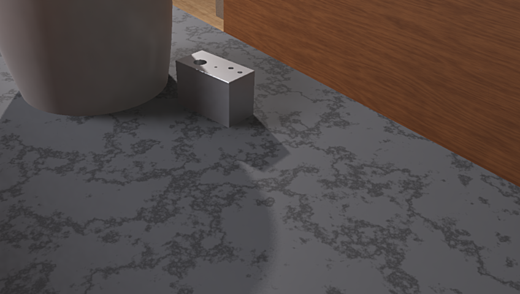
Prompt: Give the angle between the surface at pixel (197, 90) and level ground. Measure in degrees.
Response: 90

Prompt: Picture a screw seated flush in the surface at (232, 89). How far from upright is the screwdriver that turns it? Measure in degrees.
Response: 90

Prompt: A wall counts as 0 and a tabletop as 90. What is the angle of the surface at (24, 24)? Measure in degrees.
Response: 3

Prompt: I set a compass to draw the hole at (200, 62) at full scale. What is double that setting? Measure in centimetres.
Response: 2

